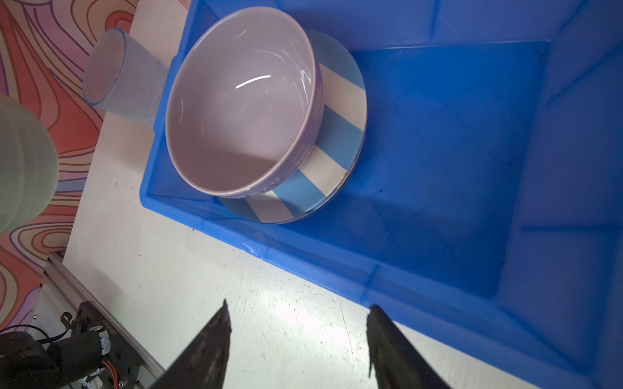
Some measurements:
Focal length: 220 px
1. Would the tool's pointing direction hit within 0.03 metres of the pale lilac bowl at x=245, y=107?
[A] Yes
[B] No
B
2. Which way is the blue-and-white striped plate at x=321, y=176 from the gripper, left or right?
[A] left
[B] right
B
3. Is the plastic bin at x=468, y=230 still farther away than 0.055 metres along the line the tool tip is pointing?
[A] Yes
[B] No
A
4. From the wrist camera view, is the plastic bin on the gripper's left side?
[A] No
[B] Yes
A
5. In the tool frame, what's the up-or-down component of the offset to the blue-and-white striped plate from the tool axis?
0.006 metres up
6. How far forward is the blue-and-white striped plate, measured from the fingertips along where the gripper points?
[A] 0.251 metres
[B] 0.134 metres
[C] 0.071 metres
B
7. Would moving the gripper 0.25 metres in its pointing direction leave it still before the pale lilac bowl?
[A] Yes
[B] No
B
